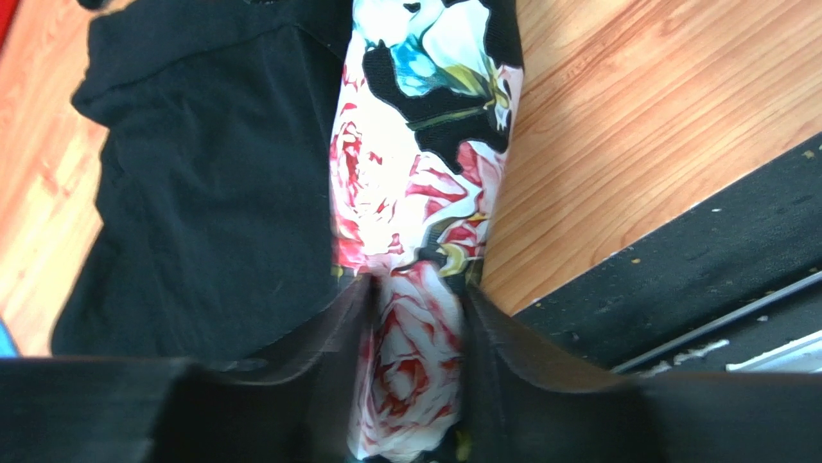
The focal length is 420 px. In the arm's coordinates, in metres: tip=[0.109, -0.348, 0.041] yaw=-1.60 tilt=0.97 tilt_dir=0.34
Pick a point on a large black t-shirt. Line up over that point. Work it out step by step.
Large black t-shirt: pixel (209, 87)
Spot straight below the gripper: (414, 288)
Gap right in the picture ~ -0.139 m
Gap up in the picture ~ 0.099 m
Picture right, in the arm's axes = (cos(yaw), sin(yaw)) = (cos(-1.60), sin(-1.60)) = (-0.029, -1.000)
Picture up, in the arm's axes = (-sin(yaw), cos(yaw)) = (1.000, -0.029)
Move = gap right * picture right + gap up * picture up = -0.139 * (-0.029, -1.000) + 0.099 * (1.000, -0.029) = (0.103, 0.136) m
New position = tip + move = (0.109, -0.348) + (0.103, 0.136) = (0.212, -0.212) m
Distance to move = sqrt(0.103**2 + 0.136**2) = 0.171 m
Lined up to begin with (within 0.02 m)? 0.171 >= 0.02, so no
